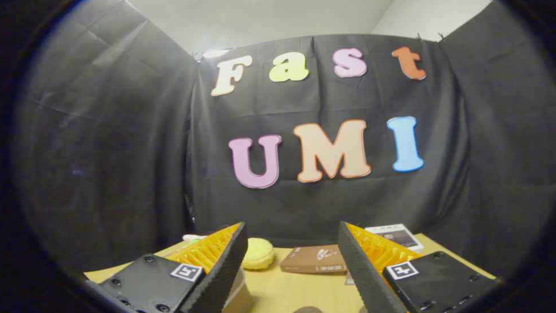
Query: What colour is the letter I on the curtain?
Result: The letter I is blue.
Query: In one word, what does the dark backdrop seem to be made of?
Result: Fabric
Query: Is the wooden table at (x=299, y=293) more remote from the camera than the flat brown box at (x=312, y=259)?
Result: no
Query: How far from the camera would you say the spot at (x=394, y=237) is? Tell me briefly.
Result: Depth: 0.484 metres.
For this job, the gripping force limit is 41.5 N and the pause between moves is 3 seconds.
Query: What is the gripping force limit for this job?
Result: 41.5 N
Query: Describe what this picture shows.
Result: A gripper with two orange-lined fingers reaches over a table holding a few items, in front of a black curtain with colourful letters spelling "Fast UMI".
